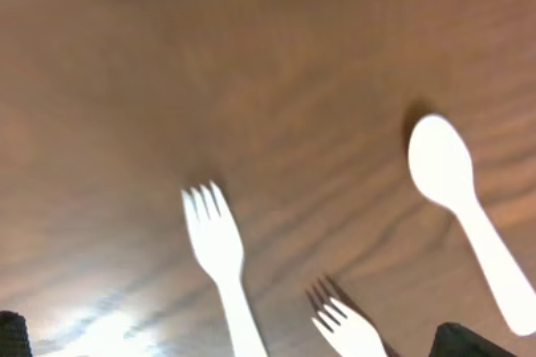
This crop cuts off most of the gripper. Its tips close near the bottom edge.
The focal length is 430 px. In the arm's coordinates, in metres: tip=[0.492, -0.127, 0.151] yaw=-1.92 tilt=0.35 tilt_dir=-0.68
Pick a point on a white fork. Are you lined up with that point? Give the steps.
White fork: at (212, 230)
Going straight down, the gripper lands at: (195, 228)
Offset right in the picture ≈ 0.010 m
Offset up in the picture ≈ -0.001 m
Picture right, in the arm's axes = (cos(yaw), sin(yaw)) = (cos(-1.92), sin(-1.92)) = (-0.342, -0.940)
Picture up, in the arm's axes = (-sin(yaw), cos(yaw)) = (0.940, -0.342)
Move = offset right · picture right + offset up · picture up = 0.010 · (-0.342, -0.940) + (-0.001) · (0.940, -0.342) = (-0.004, -0.009) m
Goal = tip + move = (0.492, -0.127) + (-0.004, -0.009) = (0.488, -0.136) m
Length of the move = √((-0.004)² + (-0.009)²) = 0.010 m
Lined up (within 0.02 m)? 0.010 < 0.02, so yes
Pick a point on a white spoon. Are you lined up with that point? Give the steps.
White spoon: at (439, 159)
Going straight down, the gripper lands at: (195, 228)
Offset right in the picture ≈ 0.144 m
Offset up in the picture ≈ 0.040 m
Picture right, in the arm's axes = (cos(yaw), sin(yaw)) = (cos(-1.92), sin(-1.92)) = (-0.342, -0.940)
Picture up, in the arm's axes = (-sin(yaw), cos(yaw)) = (0.940, -0.342)
Move = offset right · picture right + offset up · picture up = 0.144 · (-0.342, -0.940) + 0.040 · (0.940, -0.342) = (-0.012, -0.149) m
Goal = tip + move = (0.492, -0.127) + (-0.012, -0.149) = (0.480, -0.276) m
Length of the move = √((-0.012)² + (-0.149)²) = 0.149 m
Lined up (within 0.02 m)? 0.149 ≥ 0.02, so no
